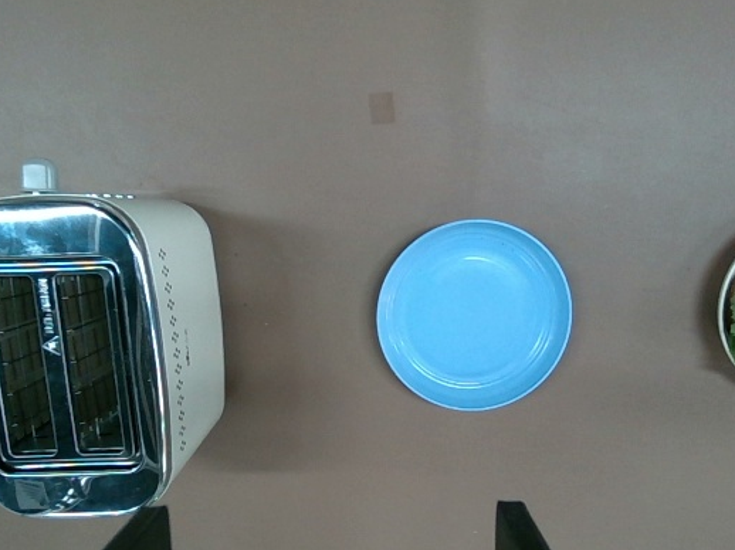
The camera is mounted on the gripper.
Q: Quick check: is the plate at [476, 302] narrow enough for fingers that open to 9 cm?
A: No.
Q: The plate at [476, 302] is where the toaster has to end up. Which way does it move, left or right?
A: right
